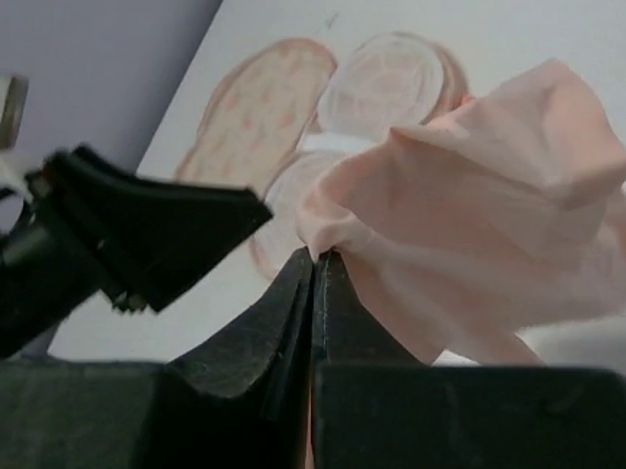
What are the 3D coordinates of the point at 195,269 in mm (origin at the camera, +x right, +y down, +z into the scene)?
(-66, 19, 328)

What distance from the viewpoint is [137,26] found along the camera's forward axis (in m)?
0.858

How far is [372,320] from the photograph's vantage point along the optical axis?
98 millimetres

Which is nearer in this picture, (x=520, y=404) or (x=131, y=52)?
(x=520, y=404)

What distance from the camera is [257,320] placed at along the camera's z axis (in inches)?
3.89

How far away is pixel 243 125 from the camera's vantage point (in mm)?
749

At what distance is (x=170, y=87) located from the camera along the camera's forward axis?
0.920m

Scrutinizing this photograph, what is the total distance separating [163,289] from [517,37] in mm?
473

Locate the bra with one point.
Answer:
(485, 190)

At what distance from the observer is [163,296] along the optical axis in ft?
1.059

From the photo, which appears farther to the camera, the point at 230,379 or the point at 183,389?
the point at 230,379

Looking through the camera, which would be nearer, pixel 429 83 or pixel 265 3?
pixel 429 83

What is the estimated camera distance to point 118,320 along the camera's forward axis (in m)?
0.719

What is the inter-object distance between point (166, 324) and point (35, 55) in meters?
0.394

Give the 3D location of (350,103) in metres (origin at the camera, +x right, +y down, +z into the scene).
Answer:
(0.044, -0.153, 0.659)

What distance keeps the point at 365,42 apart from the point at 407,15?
7.5 centimetres

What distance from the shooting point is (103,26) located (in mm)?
813
